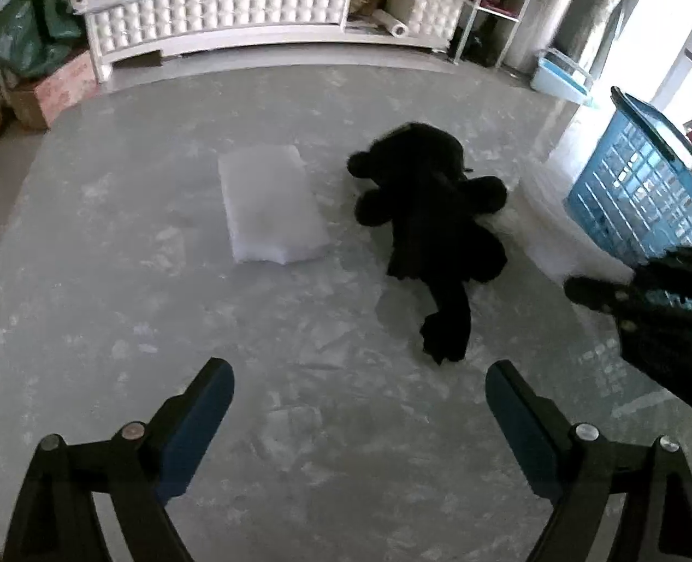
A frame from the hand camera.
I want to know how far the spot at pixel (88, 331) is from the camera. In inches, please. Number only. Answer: 6.0
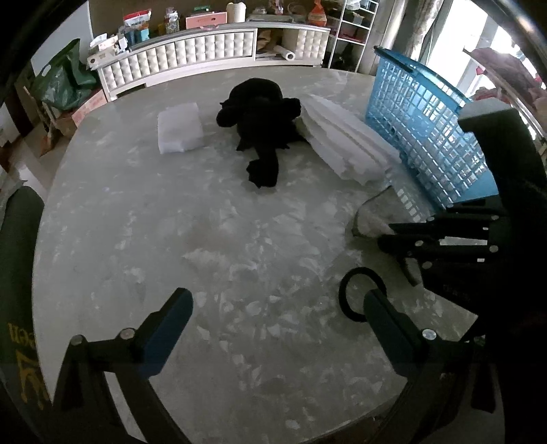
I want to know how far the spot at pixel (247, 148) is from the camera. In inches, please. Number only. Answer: 8.6
